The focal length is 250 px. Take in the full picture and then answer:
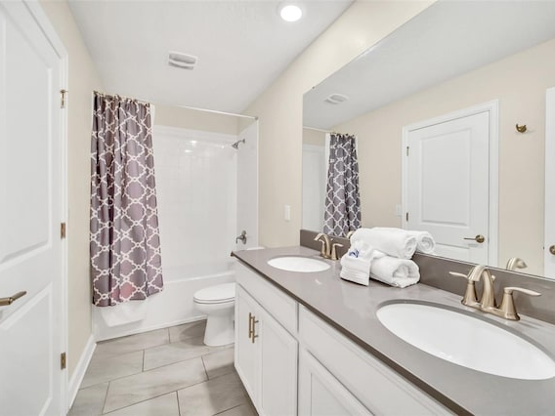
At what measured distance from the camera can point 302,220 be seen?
1.97 metres

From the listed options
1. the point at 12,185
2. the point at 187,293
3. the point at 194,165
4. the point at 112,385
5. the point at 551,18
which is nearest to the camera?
the point at 551,18

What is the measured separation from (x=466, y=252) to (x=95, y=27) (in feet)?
8.14

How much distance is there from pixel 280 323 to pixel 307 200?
100 cm

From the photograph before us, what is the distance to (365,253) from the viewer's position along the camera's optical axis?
113 cm

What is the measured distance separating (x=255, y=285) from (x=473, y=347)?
96cm

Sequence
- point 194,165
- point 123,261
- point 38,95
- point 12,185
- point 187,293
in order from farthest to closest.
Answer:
1. point 194,165
2. point 187,293
3. point 123,261
4. point 38,95
5. point 12,185

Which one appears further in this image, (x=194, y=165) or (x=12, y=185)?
(x=194, y=165)

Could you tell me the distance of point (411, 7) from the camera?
3.64ft

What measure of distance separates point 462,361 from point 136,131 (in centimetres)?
266

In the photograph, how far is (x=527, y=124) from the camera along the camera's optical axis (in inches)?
30.2

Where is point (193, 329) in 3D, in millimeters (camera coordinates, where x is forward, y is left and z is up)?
(2514, 817, -1200)

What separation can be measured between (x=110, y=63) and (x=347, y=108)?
2.01 meters

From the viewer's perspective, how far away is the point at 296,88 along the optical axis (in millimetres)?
2011

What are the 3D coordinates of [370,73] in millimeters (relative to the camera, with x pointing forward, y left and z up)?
(1367, -518, 742)

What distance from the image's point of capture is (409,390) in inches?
20.7

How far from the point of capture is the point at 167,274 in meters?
2.95

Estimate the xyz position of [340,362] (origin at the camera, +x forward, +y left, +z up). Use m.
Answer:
(0.74, -0.19, -0.46)

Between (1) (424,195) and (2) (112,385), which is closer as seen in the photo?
(1) (424,195)

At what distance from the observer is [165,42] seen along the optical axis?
6.07ft

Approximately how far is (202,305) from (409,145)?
1.95 meters

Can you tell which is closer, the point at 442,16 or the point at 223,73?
the point at 442,16

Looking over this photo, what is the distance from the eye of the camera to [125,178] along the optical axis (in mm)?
2260
